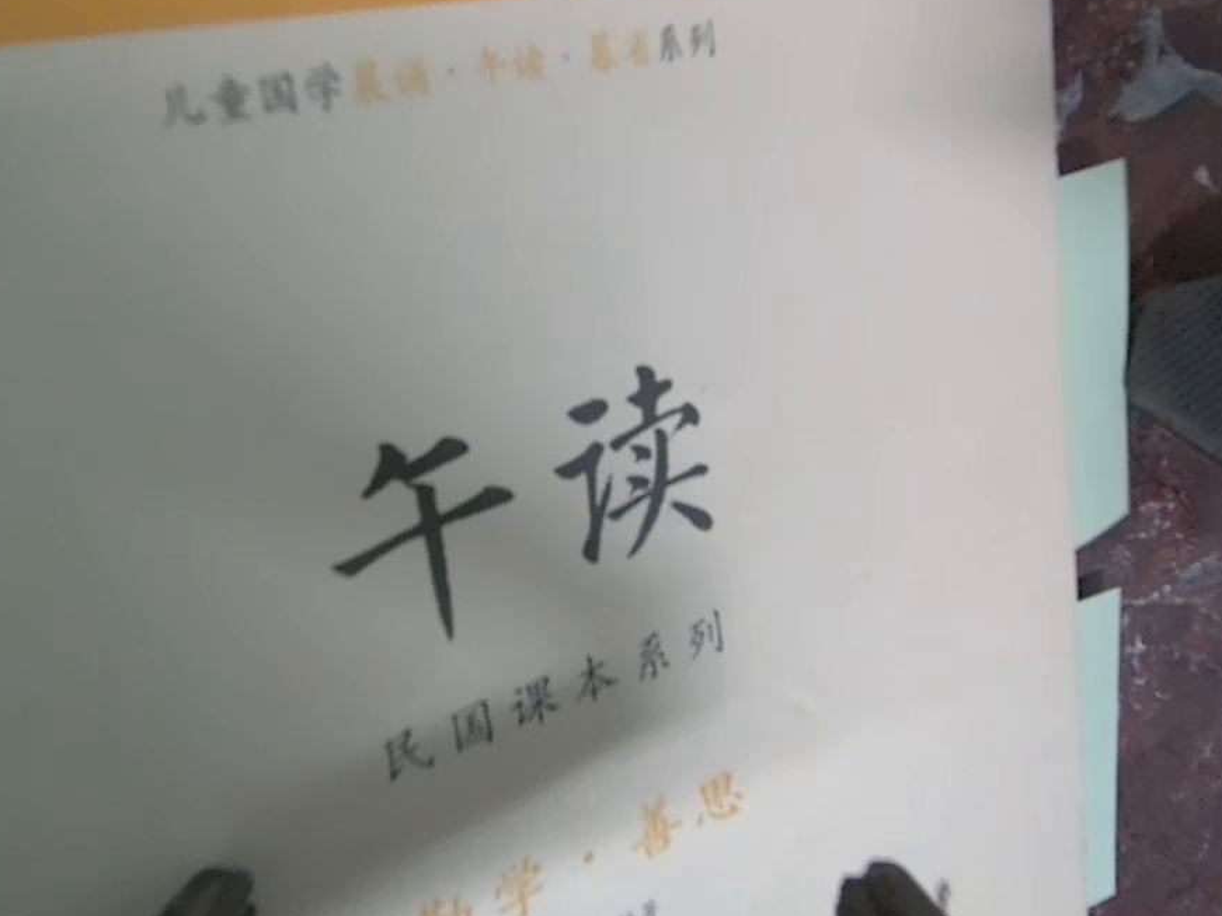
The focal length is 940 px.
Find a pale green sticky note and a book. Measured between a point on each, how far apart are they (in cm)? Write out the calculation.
Pale green sticky note: at (1095, 192), depth ≈ 13.7 cm
Book: at (281, 397), depth ≈ 9.2 cm
Gap across the image ≈ 10.9 cm
Depth gap = 13.7 − 9.2 = 4.5 cm
Distance = √(gap across the image² + depth gap²) = √(10.9² + 4.5²) = 11.8 cm
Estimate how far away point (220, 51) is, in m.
0.086
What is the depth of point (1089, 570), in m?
0.150
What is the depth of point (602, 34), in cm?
10.1
